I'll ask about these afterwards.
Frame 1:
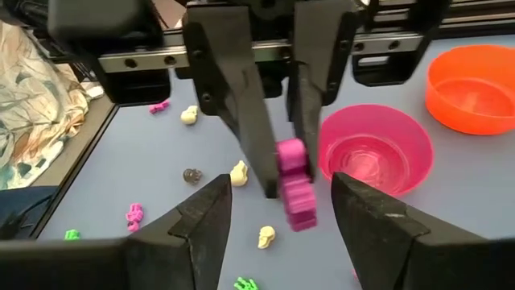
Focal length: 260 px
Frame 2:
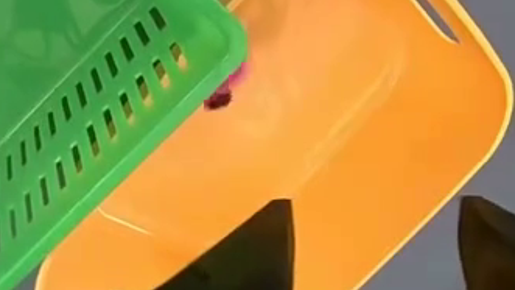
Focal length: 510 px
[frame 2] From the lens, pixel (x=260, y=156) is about 219 mm away.
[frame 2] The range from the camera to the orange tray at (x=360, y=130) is 219 mm.
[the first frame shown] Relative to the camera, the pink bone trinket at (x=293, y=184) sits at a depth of 98 mm.
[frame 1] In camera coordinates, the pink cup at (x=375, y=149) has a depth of 321 mm.
